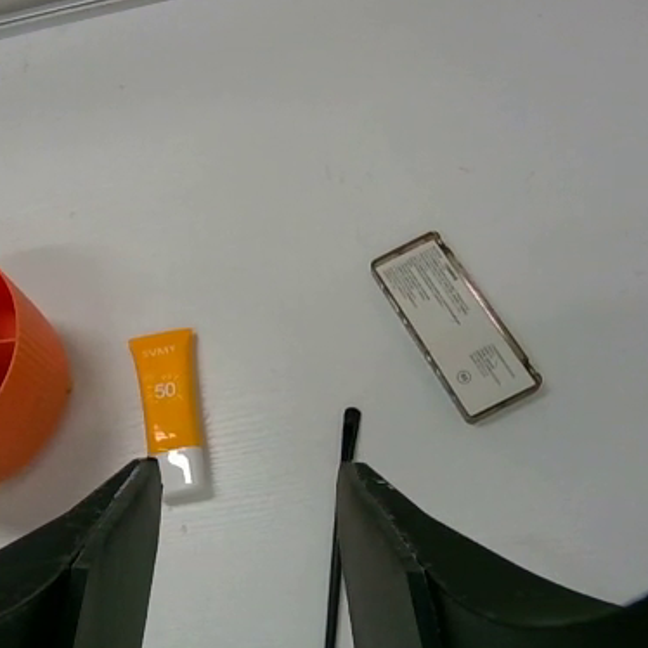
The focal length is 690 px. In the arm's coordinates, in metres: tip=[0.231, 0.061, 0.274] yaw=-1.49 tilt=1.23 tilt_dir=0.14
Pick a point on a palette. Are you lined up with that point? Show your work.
Palette: at (458, 326)
Where the gripper would land if lowered vertically: (333, 580)
Gap right in the image ≈ 0.087 m
Gap up in the image ≈ 0.154 m
Image right, in the arm's axes = (cos(yaw), sin(yaw)) = (cos(-1.49), sin(-1.49)) = (0.081, -0.997)
Image up, in the arm's axes = (-sin(yaw), cos(yaw)) = (0.997, 0.081)
Move = gap right * image right + gap up * image up = 0.087 * (0.081, -0.997) + 0.154 * (0.997, 0.081) = (0.161, -0.074) m
Target = tip + move = (0.231, 0.061) + (0.161, -0.074) = (0.392, -0.013) m
Distance to move = sqrt(0.161^2 + (-0.074)^2) = 0.177 m
Lined up (within 0.02 m)? 0.177 >= 0.02, so no
